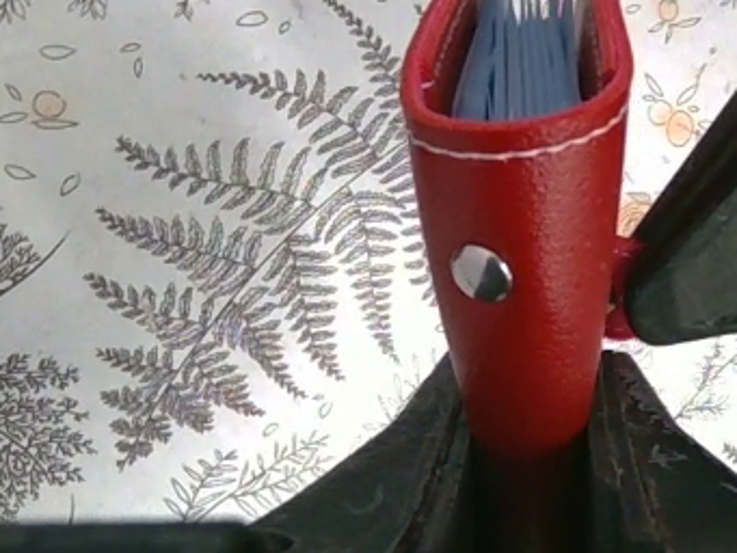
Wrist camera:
camera to the spot at pixel (731,217) longer than camera to the spot at pixel (725,547)? Yes or no?
Answer:
yes
What's the distance from my viewpoint to the spot at pixel (515,266)? No need to be exact.
Answer:
9 cm
What distance separates the spot at pixel (182,1) from the camera? No need to be exact.
Answer:
27 cm
The spot at pixel (171,48) and the card holder located at (521,212): which of them is farther from the lens?
Answer:
the spot at pixel (171,48)
Depth reading at the spot at pixel (100,307)? No need to be exact.
Answer:
27 cm
